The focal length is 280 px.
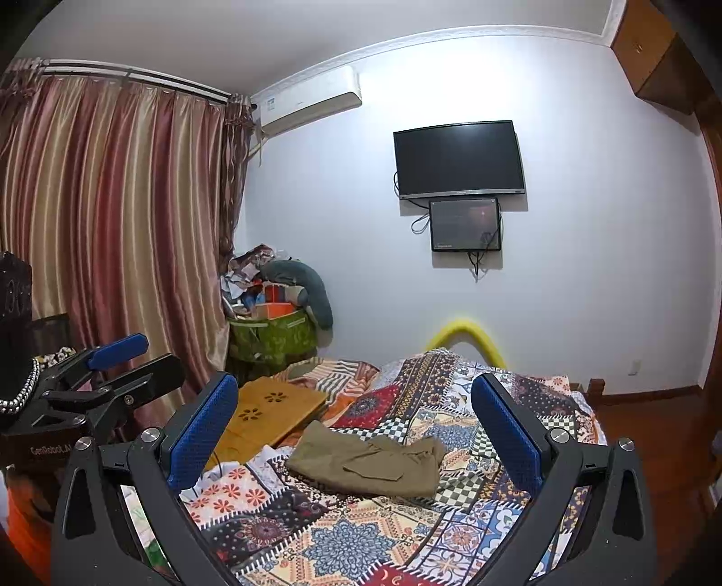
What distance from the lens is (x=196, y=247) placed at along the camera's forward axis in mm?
1662

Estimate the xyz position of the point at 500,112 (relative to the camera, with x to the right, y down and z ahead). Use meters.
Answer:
(0.864, -1.096, 1.190)

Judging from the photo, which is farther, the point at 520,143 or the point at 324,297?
the point at 324,297

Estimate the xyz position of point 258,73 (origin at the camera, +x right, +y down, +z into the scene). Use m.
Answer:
(-0.758, -1.824, 1.610)

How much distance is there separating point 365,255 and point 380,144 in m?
0.737

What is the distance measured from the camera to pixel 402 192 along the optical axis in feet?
4.970

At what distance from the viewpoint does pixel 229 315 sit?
179.5 centimetres

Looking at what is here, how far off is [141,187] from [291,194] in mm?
1108

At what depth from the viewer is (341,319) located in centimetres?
192.7

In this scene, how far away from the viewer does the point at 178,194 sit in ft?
5.067

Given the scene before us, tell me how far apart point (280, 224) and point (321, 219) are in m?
0.386

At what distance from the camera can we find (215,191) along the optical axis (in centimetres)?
185.3

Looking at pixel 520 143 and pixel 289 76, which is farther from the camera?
pixel 289 76

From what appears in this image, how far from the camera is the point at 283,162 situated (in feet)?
6.404

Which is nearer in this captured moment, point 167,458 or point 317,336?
point 167,458

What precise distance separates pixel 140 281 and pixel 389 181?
162.7 cm

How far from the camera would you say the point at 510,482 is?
15.40 inches

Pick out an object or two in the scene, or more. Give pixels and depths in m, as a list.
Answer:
- pants (374, 464): 0.477 m
